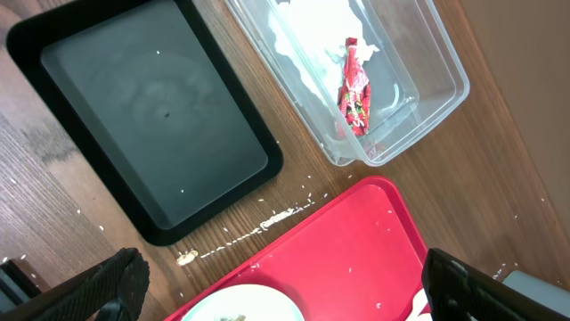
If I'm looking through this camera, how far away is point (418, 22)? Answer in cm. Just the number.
37.9
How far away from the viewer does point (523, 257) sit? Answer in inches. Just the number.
21.6
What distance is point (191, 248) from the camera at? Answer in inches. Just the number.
14.5
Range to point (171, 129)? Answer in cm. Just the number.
36.0
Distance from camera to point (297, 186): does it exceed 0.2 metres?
Yes.
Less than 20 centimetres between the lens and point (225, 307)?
No.
